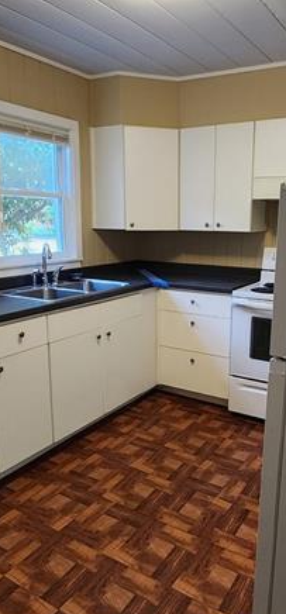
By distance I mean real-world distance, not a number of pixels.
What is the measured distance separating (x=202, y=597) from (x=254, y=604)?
0.30 meters

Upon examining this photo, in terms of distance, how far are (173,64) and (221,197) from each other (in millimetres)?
940

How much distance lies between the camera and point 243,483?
2324 mm

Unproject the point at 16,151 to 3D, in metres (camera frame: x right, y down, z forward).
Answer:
(-0.81, -1.00, 3.00)

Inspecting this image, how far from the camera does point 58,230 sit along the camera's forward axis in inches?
133

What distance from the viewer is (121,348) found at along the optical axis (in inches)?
121

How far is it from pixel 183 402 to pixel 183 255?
1.21 m

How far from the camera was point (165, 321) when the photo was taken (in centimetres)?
338

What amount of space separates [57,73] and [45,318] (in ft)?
5.81

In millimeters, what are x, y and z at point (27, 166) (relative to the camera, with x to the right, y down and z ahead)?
(-759, -930, 3083)

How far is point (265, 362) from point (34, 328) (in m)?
1.46

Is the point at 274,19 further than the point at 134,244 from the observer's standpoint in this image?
No

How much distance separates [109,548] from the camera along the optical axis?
1898 millimetres

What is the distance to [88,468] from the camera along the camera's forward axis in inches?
99.3

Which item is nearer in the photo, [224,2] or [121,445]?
[224,2]

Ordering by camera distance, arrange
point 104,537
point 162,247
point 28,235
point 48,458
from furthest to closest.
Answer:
point 162,247 → point 28,235 → point 48,458 → point 104,537

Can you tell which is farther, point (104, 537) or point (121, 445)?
point (121, 445)

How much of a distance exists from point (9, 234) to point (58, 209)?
0.51 m

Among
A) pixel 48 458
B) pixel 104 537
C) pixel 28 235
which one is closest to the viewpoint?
pixel 104 537

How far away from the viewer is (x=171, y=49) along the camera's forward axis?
277 centimetres

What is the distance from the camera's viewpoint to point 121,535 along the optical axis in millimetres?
1971

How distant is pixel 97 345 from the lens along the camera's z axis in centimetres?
286

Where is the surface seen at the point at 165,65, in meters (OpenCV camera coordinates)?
(0.16, -1.65, 3.09)
